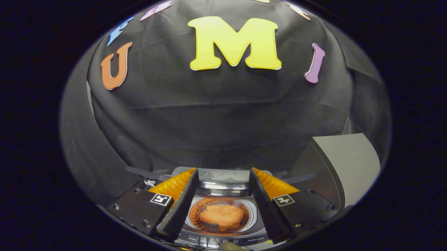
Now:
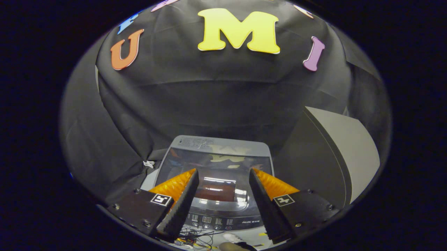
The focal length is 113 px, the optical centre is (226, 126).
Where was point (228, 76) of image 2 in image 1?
[226, 98]
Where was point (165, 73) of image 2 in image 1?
[157, 96]
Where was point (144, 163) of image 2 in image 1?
[145, 182]
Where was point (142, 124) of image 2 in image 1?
[140, 146]
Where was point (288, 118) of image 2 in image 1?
[290, 135]
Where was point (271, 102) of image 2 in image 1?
[273, 122]
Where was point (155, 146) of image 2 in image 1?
[155, 166]
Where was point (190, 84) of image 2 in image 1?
[185, 109]
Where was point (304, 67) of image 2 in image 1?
[306, 81]
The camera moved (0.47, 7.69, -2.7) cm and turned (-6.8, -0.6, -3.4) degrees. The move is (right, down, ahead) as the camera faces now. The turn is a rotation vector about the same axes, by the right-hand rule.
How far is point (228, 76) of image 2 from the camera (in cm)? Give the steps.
Match in image 1: (226, 98)
Lens distortion: too large to triangulate
Depth by eye ≈ 47.9 cm
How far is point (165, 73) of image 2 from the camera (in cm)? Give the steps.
Match in image 1: (157, 96)
Lens distortion: too large to triangulate
Depth by eye ≈ 44.4 cm
